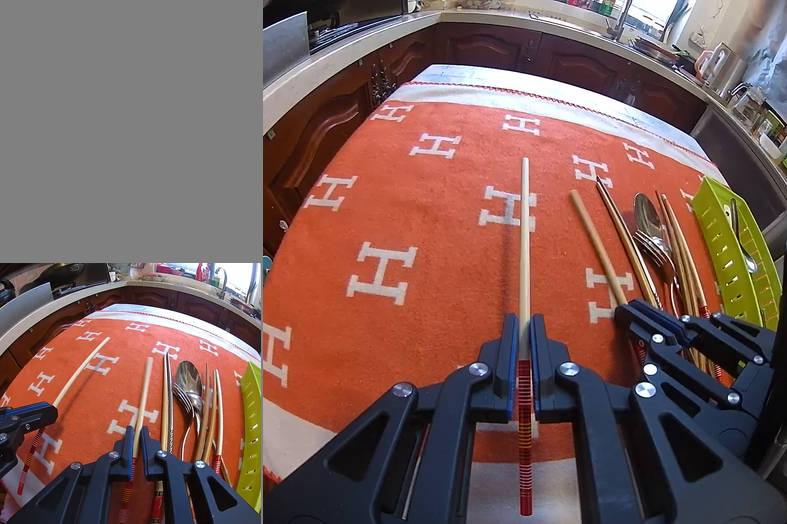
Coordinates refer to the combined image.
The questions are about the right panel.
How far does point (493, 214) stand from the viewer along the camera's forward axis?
19.9 cm

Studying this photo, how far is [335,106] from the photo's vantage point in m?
0.25

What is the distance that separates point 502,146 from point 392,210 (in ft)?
0.45

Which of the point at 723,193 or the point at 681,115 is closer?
the point at 723,193

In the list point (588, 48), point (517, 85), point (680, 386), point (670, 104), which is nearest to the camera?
point (680, 386)

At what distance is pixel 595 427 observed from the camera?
54 millimetres

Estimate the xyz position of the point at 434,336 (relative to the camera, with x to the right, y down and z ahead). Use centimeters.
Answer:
(-5.7, 4.6, 14.3)

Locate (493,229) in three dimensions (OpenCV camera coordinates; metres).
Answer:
(-0.025, -0.026, 0.192)

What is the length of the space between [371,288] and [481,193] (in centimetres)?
11.9

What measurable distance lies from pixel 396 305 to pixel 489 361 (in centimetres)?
9.1

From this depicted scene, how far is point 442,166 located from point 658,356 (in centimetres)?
22.9

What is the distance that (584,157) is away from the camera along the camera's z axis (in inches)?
10.63

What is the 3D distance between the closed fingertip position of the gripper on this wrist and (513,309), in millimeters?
33

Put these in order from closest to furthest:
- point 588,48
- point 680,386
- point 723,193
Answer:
1. point 680,386
2. point 723,193
3. point 588,48

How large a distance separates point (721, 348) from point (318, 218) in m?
0.32

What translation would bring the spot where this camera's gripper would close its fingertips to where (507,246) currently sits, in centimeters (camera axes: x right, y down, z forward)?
(-1.3, -4.2, 5.5)

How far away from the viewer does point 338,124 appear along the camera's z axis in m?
0.28

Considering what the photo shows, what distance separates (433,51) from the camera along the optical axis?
56.3 cm

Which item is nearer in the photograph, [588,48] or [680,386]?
[680,386]

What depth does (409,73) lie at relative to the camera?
1.559 feet

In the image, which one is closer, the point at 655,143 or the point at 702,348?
the point at 702,348

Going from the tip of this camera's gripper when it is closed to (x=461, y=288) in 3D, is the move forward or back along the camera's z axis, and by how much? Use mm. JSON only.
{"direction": "forward", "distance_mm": 31}

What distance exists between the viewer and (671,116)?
0.78m

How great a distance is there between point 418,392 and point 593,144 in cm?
32.3

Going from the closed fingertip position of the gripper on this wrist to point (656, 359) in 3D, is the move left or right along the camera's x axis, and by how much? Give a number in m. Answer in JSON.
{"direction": "right", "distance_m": 0.071}

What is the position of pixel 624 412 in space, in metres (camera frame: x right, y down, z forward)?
(0.032, 0.049, 0.065)

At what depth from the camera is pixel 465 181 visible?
0.21 meters
